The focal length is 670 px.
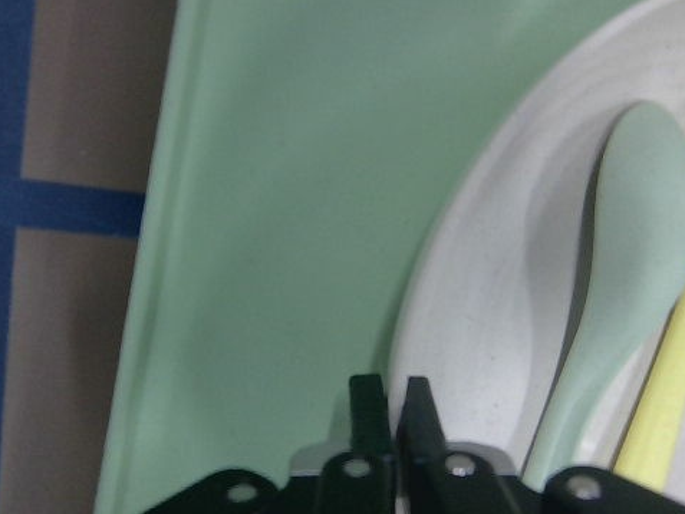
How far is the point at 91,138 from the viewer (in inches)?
5.64

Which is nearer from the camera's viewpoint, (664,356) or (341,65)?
(341,65)

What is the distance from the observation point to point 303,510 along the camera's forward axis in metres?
0.113

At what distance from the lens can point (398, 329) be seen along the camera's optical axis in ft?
0.546

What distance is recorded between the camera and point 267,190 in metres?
0.158

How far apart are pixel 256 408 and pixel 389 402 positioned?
35mm

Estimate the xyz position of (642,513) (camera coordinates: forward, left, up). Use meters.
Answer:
(0.107, -0.048, -0.041)

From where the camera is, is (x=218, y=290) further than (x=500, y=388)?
No

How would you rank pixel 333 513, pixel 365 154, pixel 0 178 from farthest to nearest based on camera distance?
1. pixel 365 154
2. pixel 0 178
3. pixel 333 513

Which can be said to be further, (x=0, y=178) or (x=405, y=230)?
(x=405, y=230)

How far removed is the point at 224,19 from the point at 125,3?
0.067 feet

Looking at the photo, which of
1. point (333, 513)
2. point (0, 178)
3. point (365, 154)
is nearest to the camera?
point (333, 513)

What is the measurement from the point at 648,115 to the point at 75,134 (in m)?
0.138

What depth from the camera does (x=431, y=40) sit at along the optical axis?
0.162 m

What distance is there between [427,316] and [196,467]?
0.069 m

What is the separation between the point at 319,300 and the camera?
0.552ft

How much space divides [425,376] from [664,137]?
0.085 m

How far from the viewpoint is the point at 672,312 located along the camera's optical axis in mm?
200

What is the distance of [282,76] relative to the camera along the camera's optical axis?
6.01 inches

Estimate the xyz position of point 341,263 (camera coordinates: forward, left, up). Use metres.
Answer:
(0.168, 0.000, -0.002)

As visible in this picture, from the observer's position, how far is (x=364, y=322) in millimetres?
173

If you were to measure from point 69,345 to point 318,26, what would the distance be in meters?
0.091

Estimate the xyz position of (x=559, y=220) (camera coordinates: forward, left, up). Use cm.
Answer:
(17.4, -5.6, 0.9)
